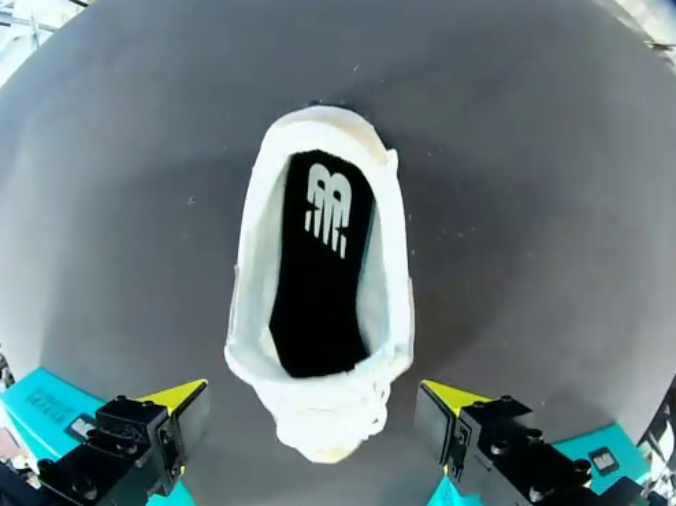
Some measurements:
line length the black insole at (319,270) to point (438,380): 16.8 centimeters
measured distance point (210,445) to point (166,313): 19.6 centimeters
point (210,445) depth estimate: 29.4 centimeters
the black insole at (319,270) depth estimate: 19.6 centimeters
